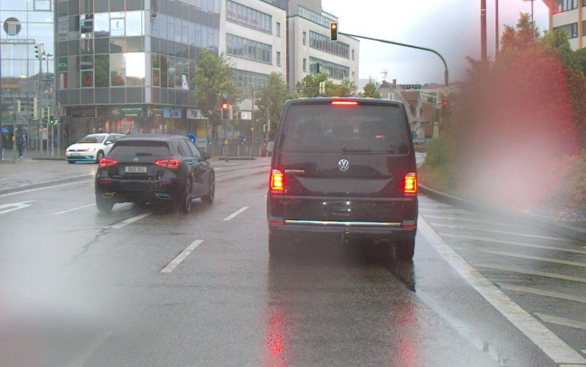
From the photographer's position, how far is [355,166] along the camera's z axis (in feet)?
35.1

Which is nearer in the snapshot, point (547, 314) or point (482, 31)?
point (547, 314)

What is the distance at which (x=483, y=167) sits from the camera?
2271 cm

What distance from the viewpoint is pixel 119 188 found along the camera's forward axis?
16358 mm

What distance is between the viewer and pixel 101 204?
1666 cm

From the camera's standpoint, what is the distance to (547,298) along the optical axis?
8785 mm

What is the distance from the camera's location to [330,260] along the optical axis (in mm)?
10740

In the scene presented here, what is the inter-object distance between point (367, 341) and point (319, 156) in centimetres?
212

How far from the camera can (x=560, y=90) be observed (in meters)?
18.4

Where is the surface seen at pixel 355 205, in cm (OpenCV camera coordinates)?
(73, 25, 1068)

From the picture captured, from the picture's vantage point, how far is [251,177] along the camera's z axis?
35.4 feet

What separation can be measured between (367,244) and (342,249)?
0.30 meters

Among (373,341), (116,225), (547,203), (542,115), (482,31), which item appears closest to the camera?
(373,341)

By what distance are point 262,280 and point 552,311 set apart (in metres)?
3.61

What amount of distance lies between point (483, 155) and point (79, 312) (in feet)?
54.1

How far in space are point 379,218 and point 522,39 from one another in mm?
9458

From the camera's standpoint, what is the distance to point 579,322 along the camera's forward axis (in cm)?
774

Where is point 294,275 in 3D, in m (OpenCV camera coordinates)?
(0.01, 1.02, 10.62)

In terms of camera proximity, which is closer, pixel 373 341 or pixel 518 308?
pixel 518 308

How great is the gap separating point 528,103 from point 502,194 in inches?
81.0

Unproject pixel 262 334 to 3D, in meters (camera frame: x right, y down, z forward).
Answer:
(-0.36, 1.68, 10.59)

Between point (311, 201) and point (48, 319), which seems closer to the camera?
point (48, 319)

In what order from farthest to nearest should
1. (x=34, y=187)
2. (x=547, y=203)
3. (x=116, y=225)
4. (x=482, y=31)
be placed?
(x=482, y=31)
(x=34, y=187)
(x=547, y=203)
(x=116, y=225)
